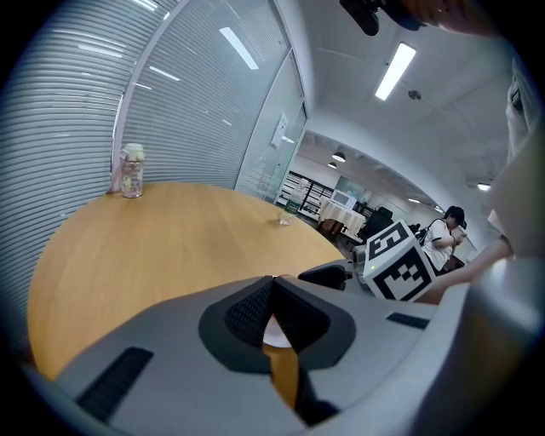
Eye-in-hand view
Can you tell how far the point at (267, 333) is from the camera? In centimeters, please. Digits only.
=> 16.6
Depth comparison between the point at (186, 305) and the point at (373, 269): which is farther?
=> point at (373, 269)
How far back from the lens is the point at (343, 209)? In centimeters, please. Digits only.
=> 209.3
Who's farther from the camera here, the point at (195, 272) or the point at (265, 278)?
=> point at (195, 272)
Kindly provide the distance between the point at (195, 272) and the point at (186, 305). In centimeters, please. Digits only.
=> 20.0
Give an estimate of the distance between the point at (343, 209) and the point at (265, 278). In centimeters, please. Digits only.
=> 236.3
